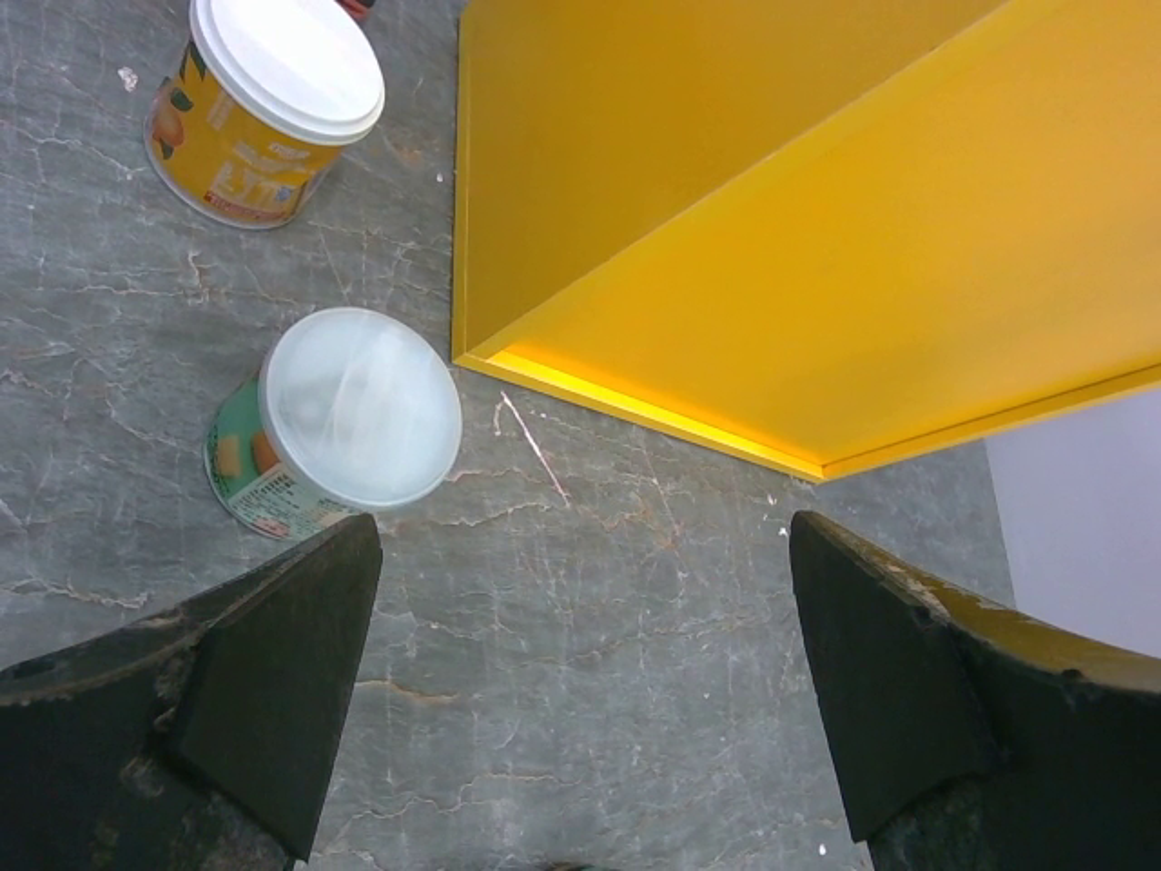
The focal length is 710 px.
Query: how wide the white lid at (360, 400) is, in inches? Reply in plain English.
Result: From the image, the width of the white lid at (360, 400) is estimated at 2.7 in.
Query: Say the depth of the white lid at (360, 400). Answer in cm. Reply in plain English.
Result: The estimated depth of the white lid at (360, 400) from the camera is 22.5 cm.
